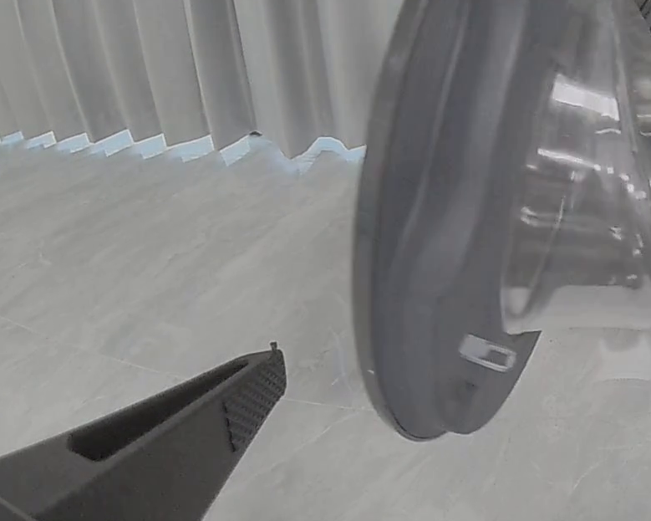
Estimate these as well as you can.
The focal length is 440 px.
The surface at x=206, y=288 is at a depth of 0.962 metres.
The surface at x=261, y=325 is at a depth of 0.862 metres.
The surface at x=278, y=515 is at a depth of 0.610 metres.
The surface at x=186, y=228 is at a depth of 1.124 metres.
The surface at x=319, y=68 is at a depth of 1.142 metres.
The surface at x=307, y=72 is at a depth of 1.154 metres.
